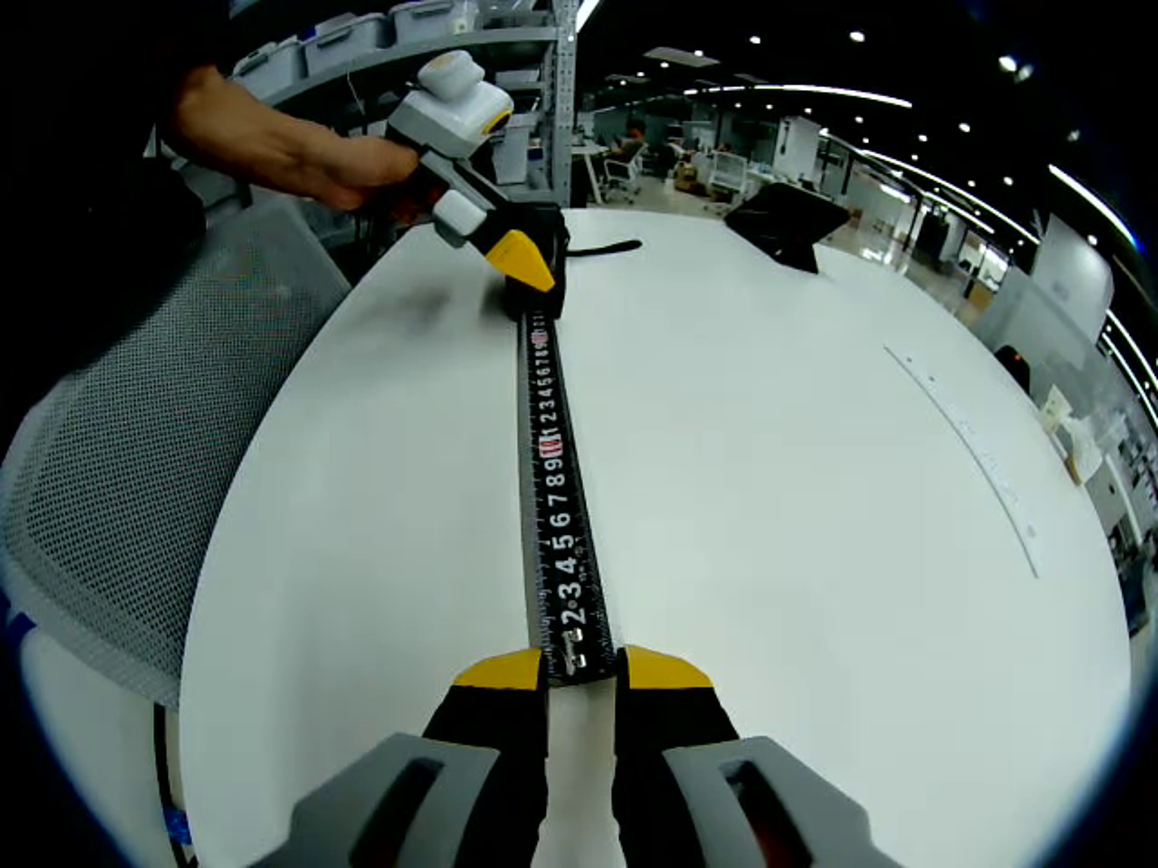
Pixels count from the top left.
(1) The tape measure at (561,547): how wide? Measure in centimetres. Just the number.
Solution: 2.4
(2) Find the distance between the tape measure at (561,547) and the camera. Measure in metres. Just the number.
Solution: 0.143
